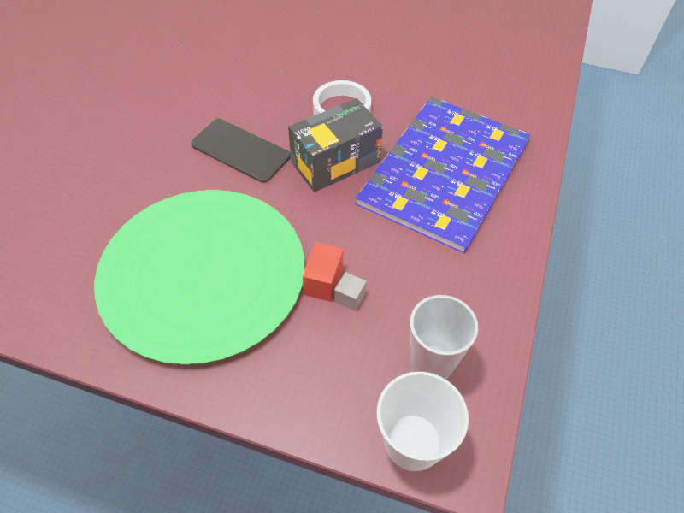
Input: Tell me how far into the scene point <310, 109> sits, measured from the camera. Reply in plain English.
Output: I'd say 38.6 inches.
Input: More than 20 inches between the camera and the plate at <199, 276>?
Output: yes
Input: How far would I have to move to get from the plate at <199, 276> to the cube at <350, 291> in a straight line? Reply in plain English.
Output: About 7.9 inches apart.
Input: Tell me the distance between the box at <335, 144> and the cup at <421, 420>. Reply in plain English.
Output: They're about 15.1 inches apart.
Input: Compare the depth of the box at <335, 144> and the cup at <421, 420>; which is closer to the camera? Reply in plain English.
Output: Should be the cup.
